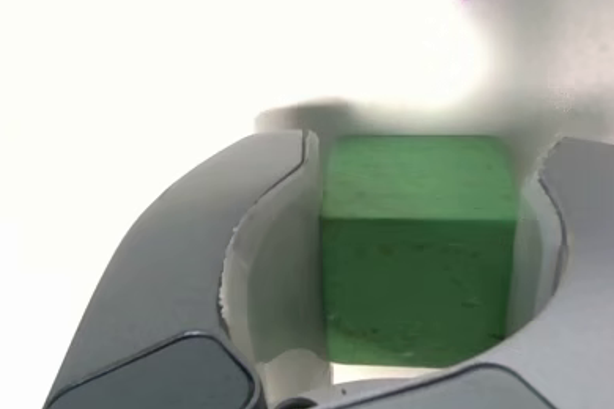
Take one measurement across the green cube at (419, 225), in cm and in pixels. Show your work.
Physical span ≈ 5.1 cm
Endpoints: (415, 365), (422, 135)
Span in pixels = √((422 − 415)² + (365 − 135)²) = 230 px
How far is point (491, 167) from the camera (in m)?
0.126
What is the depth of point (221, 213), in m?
0.092
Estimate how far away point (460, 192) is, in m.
0.117
